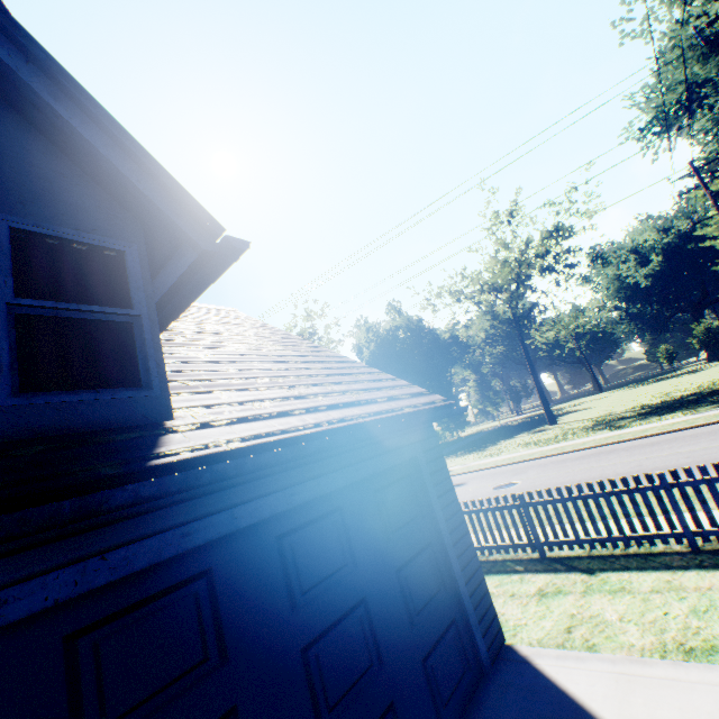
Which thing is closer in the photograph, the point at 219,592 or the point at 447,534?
the point at 219,592

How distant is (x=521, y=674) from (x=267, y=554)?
3.82 meters

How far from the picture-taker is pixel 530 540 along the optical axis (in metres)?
7.70

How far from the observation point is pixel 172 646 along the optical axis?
238 cm

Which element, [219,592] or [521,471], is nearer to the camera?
[219,592]

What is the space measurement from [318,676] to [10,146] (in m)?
5.05

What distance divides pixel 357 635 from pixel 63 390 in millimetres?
3401

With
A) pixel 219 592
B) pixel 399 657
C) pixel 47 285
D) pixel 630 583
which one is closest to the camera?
pixel 219 592

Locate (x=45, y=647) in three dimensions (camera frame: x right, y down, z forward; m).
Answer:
(-1.72, 1.58, 1.97)

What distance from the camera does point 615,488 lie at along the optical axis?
22.3 ft

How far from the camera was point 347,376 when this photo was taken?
605 cm

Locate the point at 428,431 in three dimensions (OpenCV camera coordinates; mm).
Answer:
(1102, 1156, 5734)

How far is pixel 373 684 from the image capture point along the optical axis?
3.39 m

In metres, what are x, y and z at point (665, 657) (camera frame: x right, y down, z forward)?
(3.46, 3.37, 4.07)

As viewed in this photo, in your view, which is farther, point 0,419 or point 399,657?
point 399,657

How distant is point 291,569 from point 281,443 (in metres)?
1.11

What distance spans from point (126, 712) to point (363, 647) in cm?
207

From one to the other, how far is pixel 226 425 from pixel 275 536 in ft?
3.56

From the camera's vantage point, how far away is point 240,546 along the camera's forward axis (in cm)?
295

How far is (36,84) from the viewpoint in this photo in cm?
272

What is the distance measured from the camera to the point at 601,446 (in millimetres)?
17188

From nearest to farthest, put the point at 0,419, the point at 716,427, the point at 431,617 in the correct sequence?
the point at 0,419 < the point at 431,617 < the point at 716,427

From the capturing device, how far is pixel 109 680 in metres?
2.11
